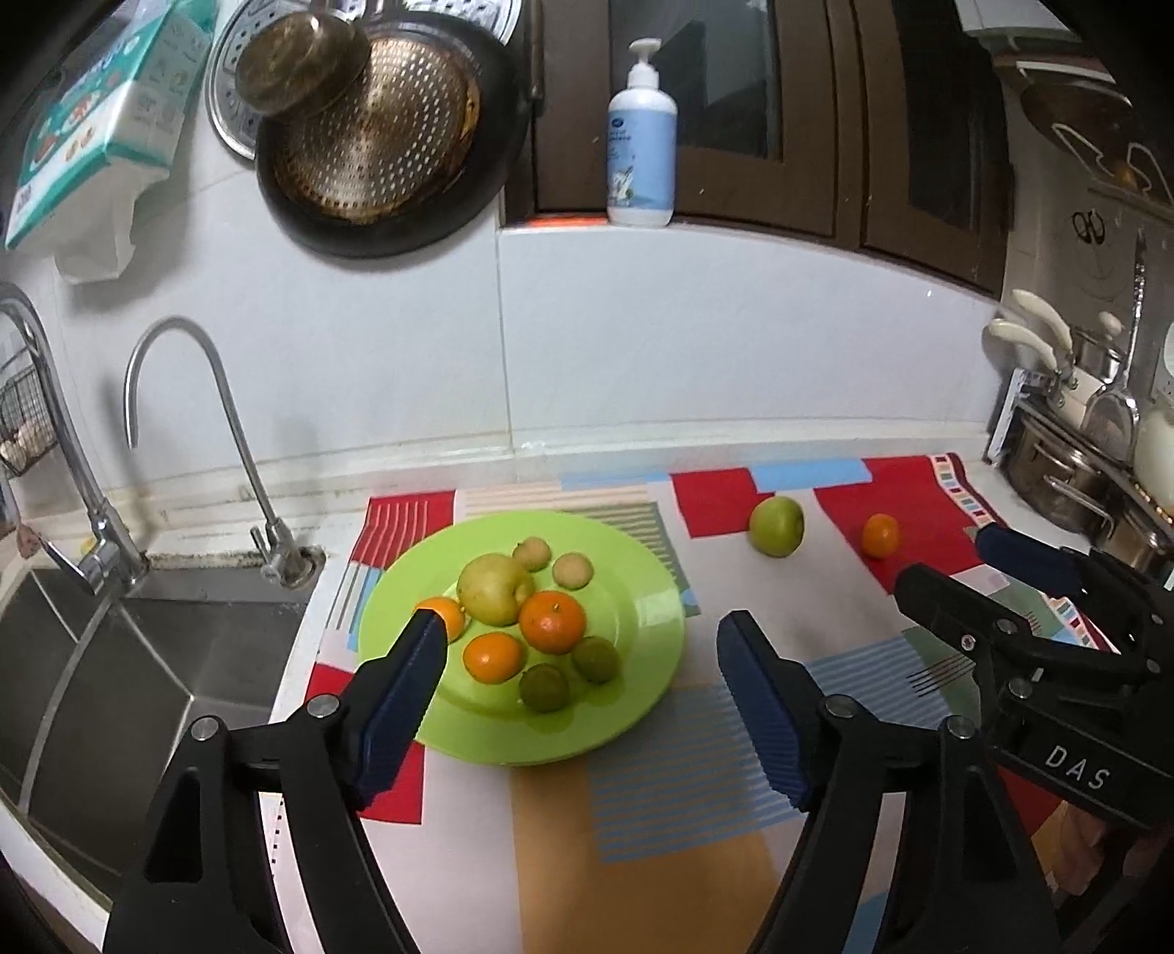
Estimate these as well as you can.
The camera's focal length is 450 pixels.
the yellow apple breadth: 4 centimeters
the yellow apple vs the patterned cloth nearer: the patterned cloth
